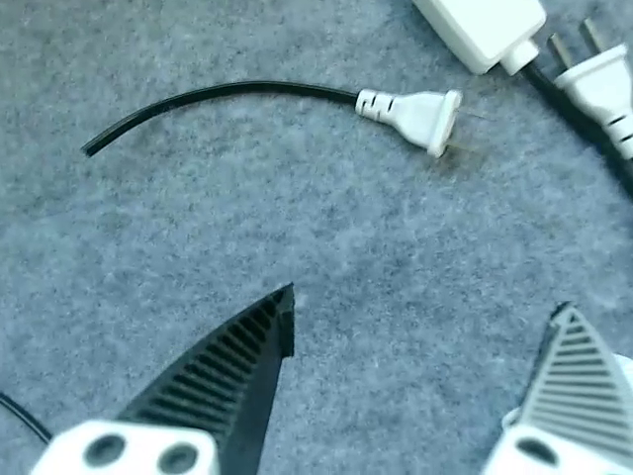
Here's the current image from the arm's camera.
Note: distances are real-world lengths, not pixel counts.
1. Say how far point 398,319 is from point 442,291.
2.0 centimetres.
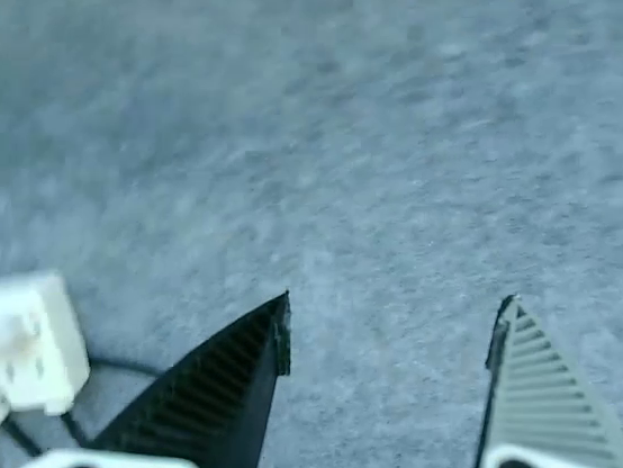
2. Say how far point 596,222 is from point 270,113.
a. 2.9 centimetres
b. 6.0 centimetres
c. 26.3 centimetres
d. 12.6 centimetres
d
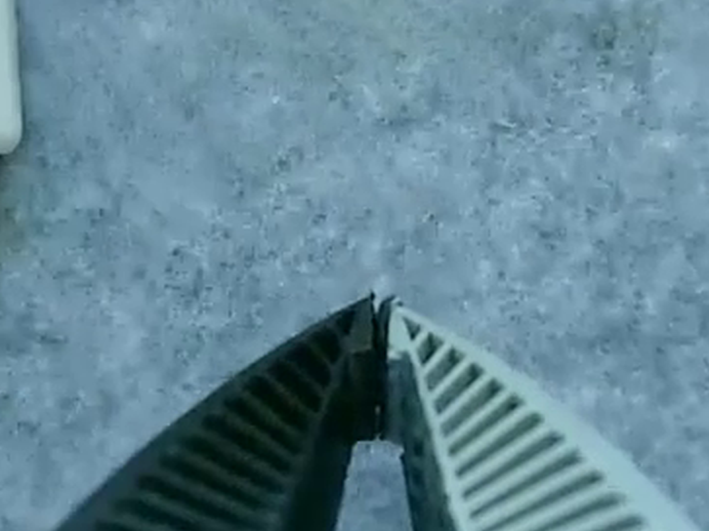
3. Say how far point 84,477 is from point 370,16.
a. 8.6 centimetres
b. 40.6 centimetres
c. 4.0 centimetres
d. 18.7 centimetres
a
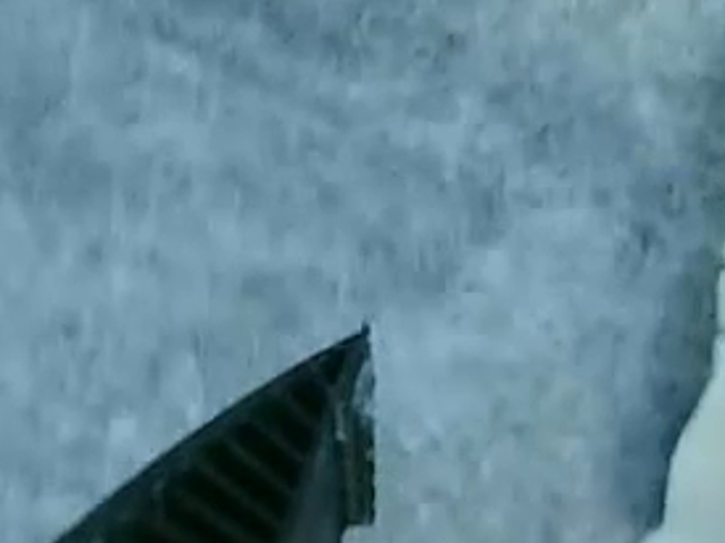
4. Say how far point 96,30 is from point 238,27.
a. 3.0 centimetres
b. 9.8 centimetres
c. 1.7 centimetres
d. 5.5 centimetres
c
